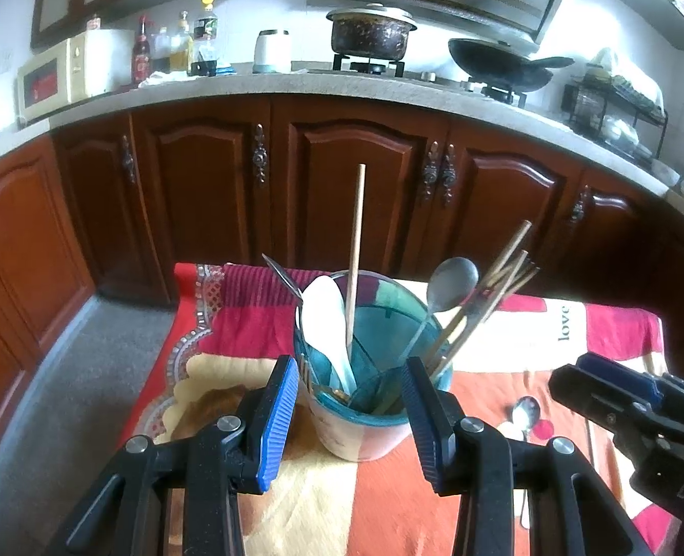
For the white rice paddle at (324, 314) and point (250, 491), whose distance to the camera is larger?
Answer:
The white rice paddle at (324, 314).
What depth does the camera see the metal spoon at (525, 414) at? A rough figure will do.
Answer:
30 cm.
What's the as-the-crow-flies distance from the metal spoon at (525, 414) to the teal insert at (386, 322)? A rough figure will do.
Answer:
21 cm.
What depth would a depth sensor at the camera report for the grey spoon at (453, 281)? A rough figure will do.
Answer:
25 cm.
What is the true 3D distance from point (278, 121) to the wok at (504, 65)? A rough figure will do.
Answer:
62 cm.
